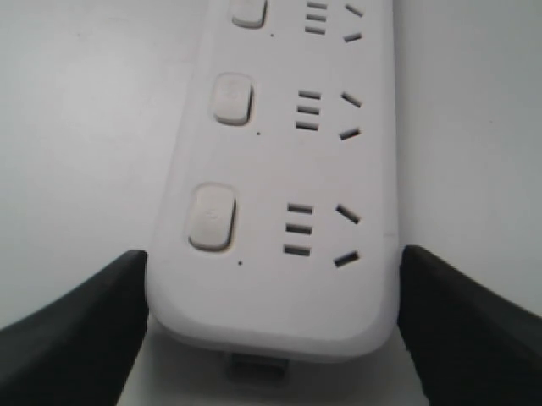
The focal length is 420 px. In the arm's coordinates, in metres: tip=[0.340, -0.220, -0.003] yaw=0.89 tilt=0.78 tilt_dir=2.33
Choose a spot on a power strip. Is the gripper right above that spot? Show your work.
Power strip: at (288, 169)
Where the gripper would land: (275, 295)
Gap right in the image ≈ 0.002 m
Gap up in the image ≈ 0.035 m
Image right, in the arm's axes = (cos(yaw), sin(yaw)) = (cos(0.89), sin(0.89)) = (0.629, 0.777)
Image up, in the arm's axes = (-sin(yaw), cos(yaw)) = (-0.777, 0.629)
Move = gap right × image right + gap up × image up = 0.002 × (0.629, 0.777) + 0.035 × (-0.777, 0.629) = (-0.026, 0.024) m
Goal = tip + move = (0.340, -0.220) + (-0.026, 0.024) = (0.314, -0.196) m
Length of the move = √((-0.026)² + 0.024²) = 0.035 m
Lined up (within 0.02 m)? 0.035 ≥ 0.02, so no
